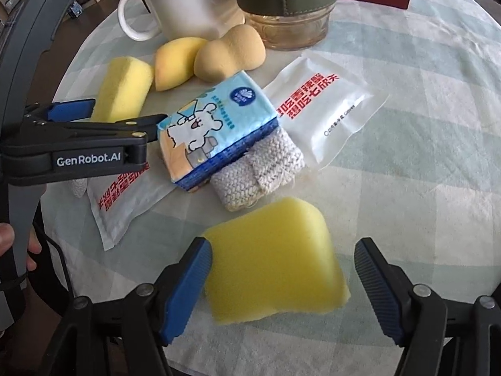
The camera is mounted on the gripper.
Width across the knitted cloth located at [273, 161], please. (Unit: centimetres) 2.6
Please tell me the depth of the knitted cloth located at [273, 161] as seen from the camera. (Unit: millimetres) 134
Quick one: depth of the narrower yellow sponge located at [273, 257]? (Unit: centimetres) 11.1
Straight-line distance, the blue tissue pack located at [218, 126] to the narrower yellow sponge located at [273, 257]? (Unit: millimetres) 80
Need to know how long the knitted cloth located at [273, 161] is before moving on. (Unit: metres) 0.052
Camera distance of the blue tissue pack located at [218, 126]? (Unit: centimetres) 13.8
